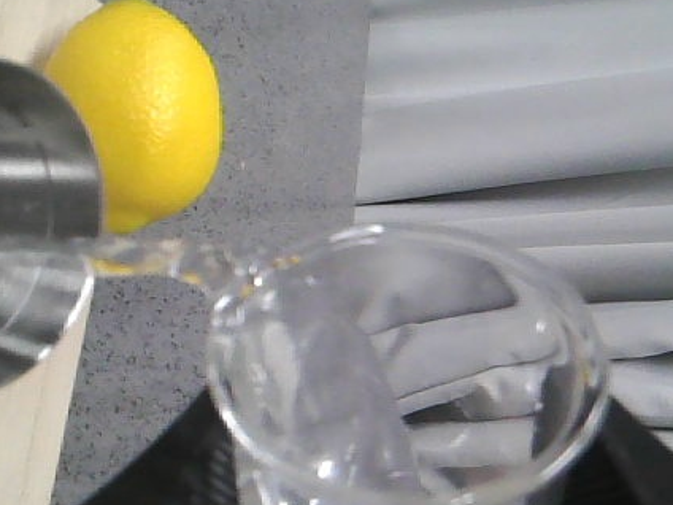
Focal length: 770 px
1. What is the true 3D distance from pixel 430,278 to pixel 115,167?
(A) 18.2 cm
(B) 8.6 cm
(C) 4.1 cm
A
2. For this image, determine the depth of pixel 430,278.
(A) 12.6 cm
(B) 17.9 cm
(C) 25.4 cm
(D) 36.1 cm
A
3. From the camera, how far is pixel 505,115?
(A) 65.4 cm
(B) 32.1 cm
A
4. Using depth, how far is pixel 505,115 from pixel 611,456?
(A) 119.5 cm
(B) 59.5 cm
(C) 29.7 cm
B
